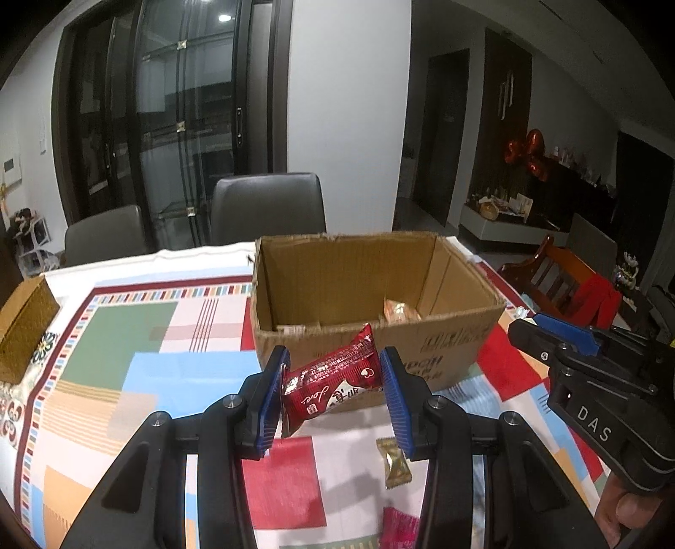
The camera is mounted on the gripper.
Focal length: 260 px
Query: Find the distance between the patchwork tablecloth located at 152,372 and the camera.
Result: 287 mm
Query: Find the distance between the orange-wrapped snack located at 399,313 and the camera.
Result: 335 mm
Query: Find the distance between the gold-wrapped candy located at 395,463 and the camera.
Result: 215 mm
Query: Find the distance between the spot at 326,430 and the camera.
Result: 253 mm
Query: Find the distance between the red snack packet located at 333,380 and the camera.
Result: 100 mm
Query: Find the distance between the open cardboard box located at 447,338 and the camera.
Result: 211 mm
